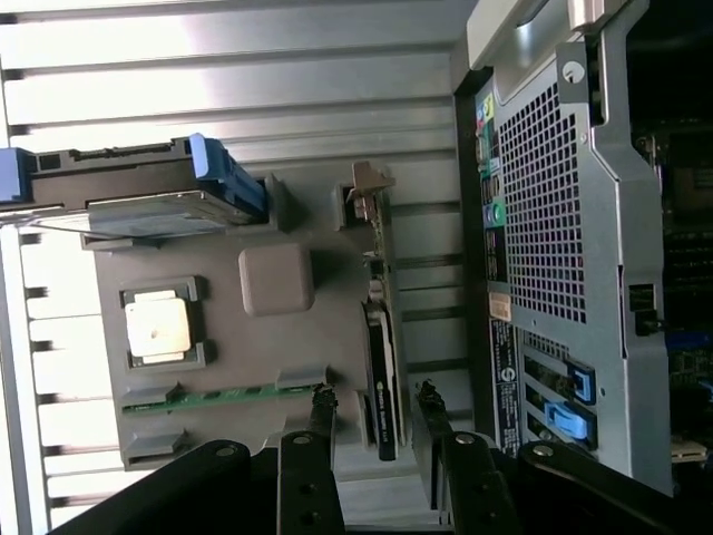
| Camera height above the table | 32.8 cm |
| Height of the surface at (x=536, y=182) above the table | 10.0 cm |
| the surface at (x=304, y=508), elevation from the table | 25.3 cm |
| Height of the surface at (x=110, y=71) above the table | 0.0 cm |
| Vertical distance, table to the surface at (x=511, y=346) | 1.8 cm |
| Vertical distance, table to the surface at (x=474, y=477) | 24.3 cm |
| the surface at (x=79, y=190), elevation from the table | 15.6 cm |
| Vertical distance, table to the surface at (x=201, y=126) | 0.0 cm |
